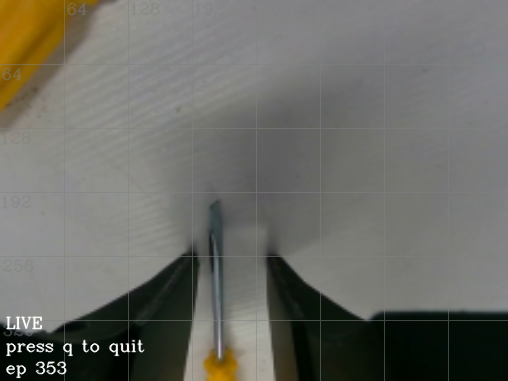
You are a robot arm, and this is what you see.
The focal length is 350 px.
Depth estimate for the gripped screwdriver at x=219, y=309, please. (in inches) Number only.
7
